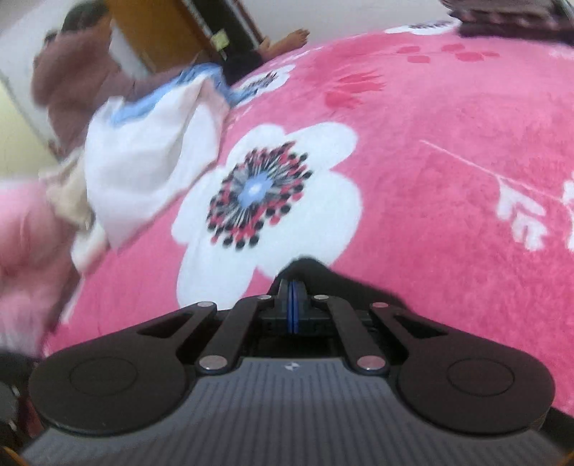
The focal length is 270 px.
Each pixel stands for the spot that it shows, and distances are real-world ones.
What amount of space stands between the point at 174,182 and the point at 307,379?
0.36m

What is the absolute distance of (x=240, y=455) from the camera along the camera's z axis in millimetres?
33

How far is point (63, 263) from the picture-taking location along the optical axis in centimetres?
34.9

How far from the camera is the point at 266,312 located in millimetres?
95

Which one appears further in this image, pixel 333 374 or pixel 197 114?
pixel 197 114

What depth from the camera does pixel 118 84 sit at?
0.53m

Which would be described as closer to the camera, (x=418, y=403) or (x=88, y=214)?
(x=418, y=403)

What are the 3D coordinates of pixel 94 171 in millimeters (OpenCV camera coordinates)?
(-297, -84, 318)

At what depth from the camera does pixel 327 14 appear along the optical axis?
50.49 inches

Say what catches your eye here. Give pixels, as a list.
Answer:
- person [72,79]

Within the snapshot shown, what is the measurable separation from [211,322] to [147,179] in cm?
32.6

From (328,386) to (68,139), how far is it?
78.8 cm

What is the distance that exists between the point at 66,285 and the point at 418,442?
0.54 metres

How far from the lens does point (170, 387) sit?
0.153 feet

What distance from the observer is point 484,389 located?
0.132 feet

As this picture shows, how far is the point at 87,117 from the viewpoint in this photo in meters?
0.52

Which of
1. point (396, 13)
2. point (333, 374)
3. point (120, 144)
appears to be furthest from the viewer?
point (396, 13)

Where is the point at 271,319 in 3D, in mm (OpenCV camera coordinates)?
(-7, 32, 89)
